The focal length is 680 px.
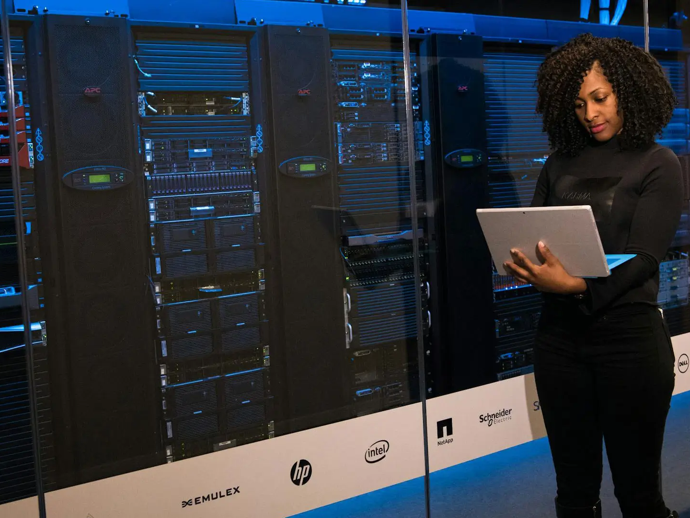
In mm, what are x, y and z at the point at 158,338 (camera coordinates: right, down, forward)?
(-562, 239, 2029)

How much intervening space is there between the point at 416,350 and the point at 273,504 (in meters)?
0.79

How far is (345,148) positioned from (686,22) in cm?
208

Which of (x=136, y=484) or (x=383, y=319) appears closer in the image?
(x=136, y=484)

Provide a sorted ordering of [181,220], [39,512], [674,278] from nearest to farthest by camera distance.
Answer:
[39,512] < [181,220] < [674,278]

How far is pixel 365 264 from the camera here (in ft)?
7.77

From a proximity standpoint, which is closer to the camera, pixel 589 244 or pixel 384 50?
pixel 589 244

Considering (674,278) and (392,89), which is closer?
(392,89)

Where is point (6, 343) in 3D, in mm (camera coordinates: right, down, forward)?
(-900, 224, 1789)

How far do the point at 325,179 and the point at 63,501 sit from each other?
4.02 feet

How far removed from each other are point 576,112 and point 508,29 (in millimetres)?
1178

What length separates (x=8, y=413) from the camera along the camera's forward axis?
181 cm

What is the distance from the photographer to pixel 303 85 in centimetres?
220

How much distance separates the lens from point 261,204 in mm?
2164

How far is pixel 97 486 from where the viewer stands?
5.91ft

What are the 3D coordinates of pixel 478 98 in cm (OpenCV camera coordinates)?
(51, -62, 261)

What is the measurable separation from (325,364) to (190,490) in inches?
24.3

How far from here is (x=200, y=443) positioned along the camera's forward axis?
208 centimetres

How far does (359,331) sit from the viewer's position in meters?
2.37

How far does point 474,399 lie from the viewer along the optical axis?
2457mm

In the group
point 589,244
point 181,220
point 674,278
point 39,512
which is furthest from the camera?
point 674,278

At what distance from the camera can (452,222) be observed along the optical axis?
256cm

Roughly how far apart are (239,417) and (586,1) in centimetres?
218
